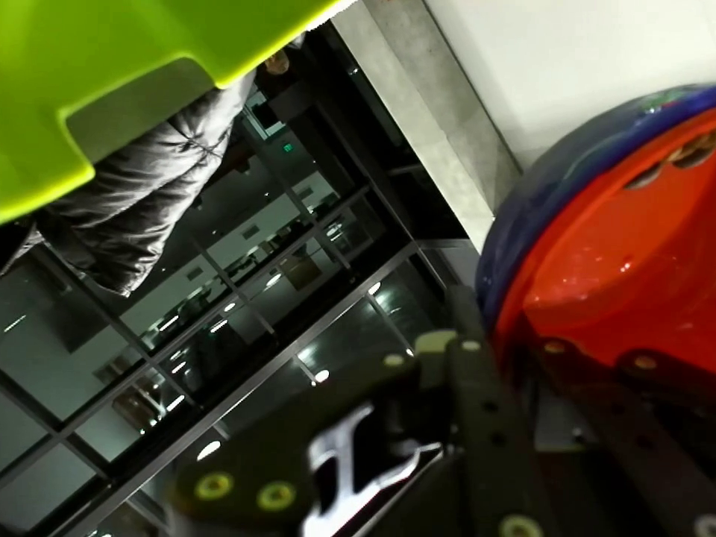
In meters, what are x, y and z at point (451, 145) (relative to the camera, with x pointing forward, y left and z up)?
(4.391, -0.759, 0.994)

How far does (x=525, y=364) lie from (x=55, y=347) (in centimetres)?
494.0

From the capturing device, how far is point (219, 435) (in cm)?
476.4

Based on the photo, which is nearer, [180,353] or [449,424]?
[449,424]

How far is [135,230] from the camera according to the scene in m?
0.419

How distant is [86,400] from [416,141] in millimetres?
3406

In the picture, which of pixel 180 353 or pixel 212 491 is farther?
pixel 180 353

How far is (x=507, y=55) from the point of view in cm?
396.6

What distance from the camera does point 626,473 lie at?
0.080 m

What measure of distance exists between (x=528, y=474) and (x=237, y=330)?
480.2cm

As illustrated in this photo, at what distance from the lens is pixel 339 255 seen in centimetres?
486.9

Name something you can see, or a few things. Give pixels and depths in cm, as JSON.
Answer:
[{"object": "orange bowl", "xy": [712, 253], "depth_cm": 19.2}]

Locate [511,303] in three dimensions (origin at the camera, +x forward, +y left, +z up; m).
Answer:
(0.135, -0.038, -0.009)

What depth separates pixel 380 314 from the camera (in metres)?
5.092

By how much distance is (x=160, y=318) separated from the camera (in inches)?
180.11

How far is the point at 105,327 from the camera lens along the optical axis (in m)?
4.486

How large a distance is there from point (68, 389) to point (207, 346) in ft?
3.569
